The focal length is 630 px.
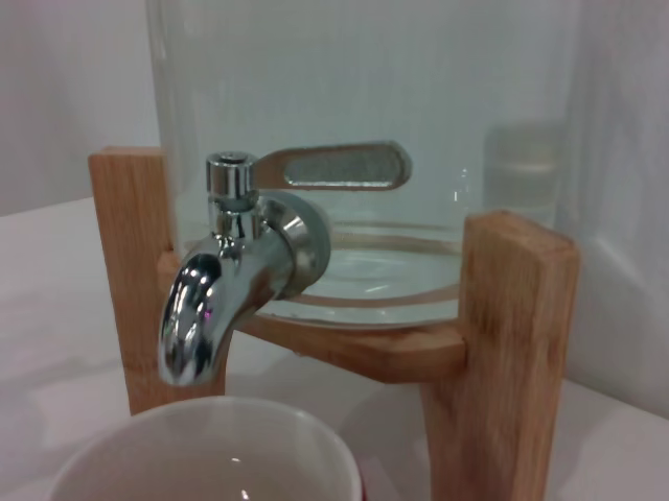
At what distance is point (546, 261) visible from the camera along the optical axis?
166 mm

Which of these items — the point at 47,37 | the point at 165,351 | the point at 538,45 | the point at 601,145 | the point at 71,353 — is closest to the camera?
the point at 165,351

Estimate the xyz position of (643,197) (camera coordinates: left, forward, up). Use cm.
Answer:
(-14.8, 31.3, 2.7)

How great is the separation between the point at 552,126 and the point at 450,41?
0.079m

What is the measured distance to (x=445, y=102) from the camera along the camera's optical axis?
0.659 feet

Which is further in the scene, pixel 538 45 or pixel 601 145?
pixel 601 145

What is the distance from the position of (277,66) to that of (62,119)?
2.112 ft

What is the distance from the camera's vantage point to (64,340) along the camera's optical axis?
1.347 feet

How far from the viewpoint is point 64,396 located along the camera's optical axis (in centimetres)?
35.3

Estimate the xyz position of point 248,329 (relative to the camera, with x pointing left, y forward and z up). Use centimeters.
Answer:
(3.3, 22.3, -2.7)

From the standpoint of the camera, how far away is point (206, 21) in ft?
0.610

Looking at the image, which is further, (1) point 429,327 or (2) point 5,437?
(2) point 5,437

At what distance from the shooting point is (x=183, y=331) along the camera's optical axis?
0.533ft

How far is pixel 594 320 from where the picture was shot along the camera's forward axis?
0.351m

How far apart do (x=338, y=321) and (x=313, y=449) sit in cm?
4.2

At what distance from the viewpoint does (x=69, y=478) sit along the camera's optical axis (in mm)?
169

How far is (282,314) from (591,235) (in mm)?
199

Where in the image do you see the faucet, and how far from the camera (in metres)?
[225, 282], 0.167 metres
